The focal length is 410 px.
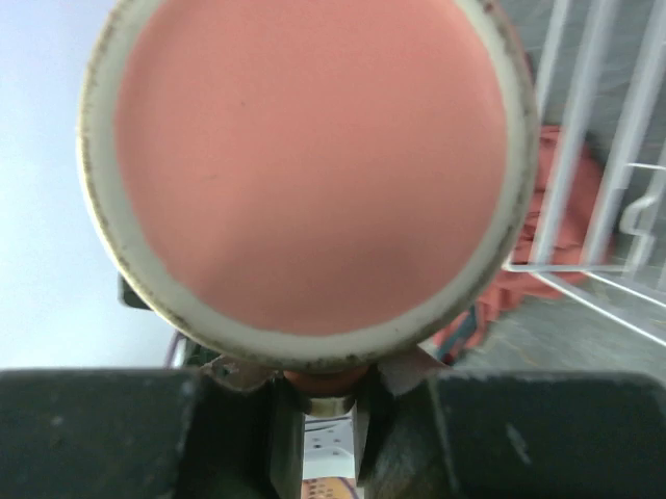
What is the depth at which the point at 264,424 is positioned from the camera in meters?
0.070

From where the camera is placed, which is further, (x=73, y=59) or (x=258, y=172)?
(x=73, y=59)

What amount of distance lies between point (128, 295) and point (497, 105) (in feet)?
1.115

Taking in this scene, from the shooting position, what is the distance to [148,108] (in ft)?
0.220

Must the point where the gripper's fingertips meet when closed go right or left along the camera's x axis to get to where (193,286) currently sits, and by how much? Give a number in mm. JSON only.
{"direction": "left", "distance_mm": 22}

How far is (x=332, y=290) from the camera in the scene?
7.1 cm

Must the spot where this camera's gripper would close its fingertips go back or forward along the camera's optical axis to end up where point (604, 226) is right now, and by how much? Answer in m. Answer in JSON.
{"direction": "forward", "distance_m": 0.198}

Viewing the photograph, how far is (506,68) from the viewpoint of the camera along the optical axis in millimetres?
70

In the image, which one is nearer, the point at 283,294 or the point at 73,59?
the point at 283,294

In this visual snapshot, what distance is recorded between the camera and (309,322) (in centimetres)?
7.1

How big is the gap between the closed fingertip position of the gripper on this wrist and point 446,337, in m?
0.496

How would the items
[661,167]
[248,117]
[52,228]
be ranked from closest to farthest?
[248,117] → [661,167] → [52,228]

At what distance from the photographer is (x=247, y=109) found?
0.068 m

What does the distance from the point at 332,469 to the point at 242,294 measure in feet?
1.868

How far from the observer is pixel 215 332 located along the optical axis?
70 mm

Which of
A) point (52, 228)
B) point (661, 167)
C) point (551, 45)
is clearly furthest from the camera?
point (52, 228)

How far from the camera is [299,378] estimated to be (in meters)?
0.092

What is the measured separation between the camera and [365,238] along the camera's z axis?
7.0 centimetres

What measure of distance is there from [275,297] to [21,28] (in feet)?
2.339

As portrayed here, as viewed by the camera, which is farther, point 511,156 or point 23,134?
point 23,134

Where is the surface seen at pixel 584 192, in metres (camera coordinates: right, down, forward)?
(0.219, -0.051, 0.352)

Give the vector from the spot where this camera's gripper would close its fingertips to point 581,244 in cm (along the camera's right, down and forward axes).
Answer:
(21.5, -2.2, 19.7)

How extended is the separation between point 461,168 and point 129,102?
5.7 centimetres

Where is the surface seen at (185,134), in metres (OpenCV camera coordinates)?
(-0.025, -0.020, 0.068)

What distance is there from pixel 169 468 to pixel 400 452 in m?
0.039

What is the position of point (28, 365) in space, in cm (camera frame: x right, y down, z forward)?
(-56.0, 21.1, 74.0)

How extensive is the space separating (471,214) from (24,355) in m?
0.903
